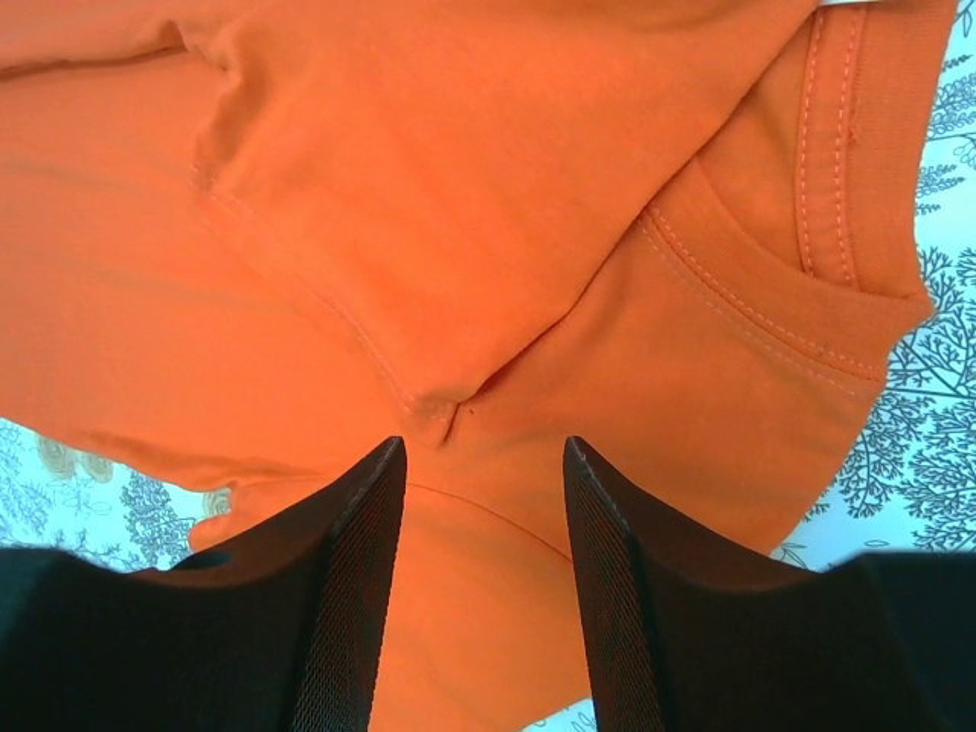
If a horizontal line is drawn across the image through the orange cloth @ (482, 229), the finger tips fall below it.
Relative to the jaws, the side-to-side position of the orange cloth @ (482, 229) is 0.1 centimetres left.
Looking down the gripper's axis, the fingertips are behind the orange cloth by 8.2 centimetres.
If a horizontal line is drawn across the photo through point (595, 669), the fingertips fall above it.
